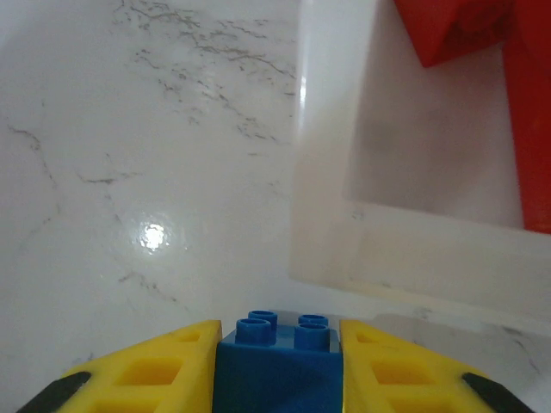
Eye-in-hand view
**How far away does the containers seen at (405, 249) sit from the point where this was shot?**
7 centimetres.

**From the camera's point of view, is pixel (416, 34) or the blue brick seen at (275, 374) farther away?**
Pixel (416, 34).

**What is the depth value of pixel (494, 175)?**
11 centimetres.

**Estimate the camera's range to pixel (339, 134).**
12 centimetres.

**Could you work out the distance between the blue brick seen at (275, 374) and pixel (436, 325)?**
6 centimetres.

